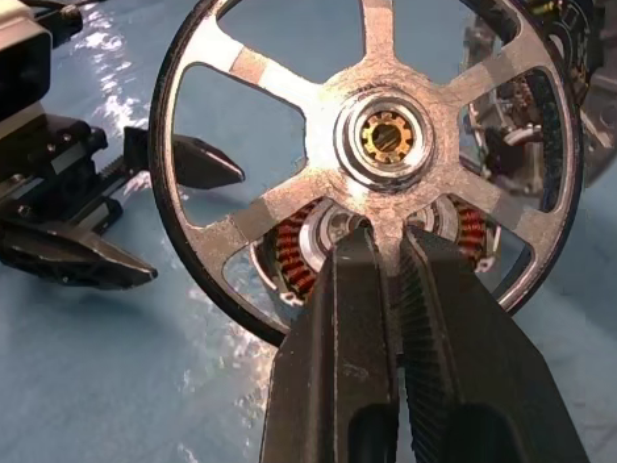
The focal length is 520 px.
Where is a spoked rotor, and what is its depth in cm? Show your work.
Position in the image: (383, 165)
Edge pixels: (150, 160), (570, 97)
Span in pixels = sqrt((570 - 150)**2 + (160 - 97)**2) = 425 px
Real span ~ 8.2 cm
Distance from the camera = focal length * real span / span in pixels = 520 * 8.2 / 425 = 10.0 cm
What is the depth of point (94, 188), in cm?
27.5
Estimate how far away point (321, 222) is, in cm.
20.4
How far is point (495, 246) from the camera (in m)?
0.17
